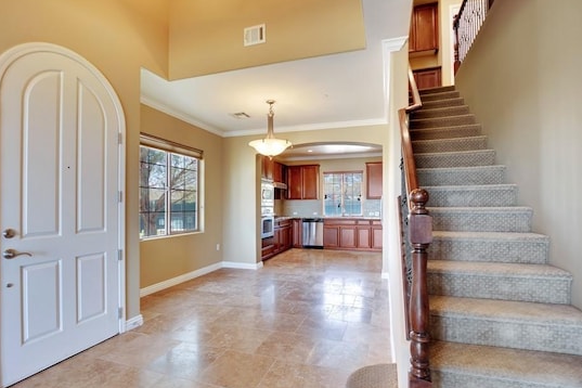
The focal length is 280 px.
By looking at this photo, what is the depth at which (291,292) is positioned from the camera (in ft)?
13.6

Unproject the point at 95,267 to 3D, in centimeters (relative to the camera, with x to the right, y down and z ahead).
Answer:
(-177, 67, 256)

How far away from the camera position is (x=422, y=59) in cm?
565

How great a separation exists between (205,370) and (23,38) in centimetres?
283

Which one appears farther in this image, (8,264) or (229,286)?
(229,286)

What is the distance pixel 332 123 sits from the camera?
17.1 feet

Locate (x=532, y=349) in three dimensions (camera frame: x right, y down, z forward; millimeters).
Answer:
(1298, 836, 1460)

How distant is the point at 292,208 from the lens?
8.91 metres

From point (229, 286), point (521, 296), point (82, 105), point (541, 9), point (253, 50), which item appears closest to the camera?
point (521, 296)

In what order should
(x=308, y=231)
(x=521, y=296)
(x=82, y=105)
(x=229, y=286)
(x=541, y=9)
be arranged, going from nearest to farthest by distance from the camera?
(x=521, y=296)
(x=541, y=9)
(x=82, y=105)
(x=229, y=286)
(x=308, y=231)

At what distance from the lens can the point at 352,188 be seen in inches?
324

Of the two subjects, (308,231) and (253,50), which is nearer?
(253,50)

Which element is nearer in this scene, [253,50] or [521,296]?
[521,296]

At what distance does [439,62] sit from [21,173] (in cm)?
620

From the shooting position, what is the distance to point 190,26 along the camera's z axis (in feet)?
11.3

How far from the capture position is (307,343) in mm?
2601

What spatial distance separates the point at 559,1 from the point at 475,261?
177 cm

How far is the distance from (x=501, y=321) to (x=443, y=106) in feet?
10.6

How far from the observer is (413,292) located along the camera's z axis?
1266 mm

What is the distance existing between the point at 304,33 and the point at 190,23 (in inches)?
57.2

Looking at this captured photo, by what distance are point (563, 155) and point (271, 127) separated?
130 inches

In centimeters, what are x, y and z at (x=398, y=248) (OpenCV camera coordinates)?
(73, 38, 190)

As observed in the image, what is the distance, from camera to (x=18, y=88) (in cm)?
209
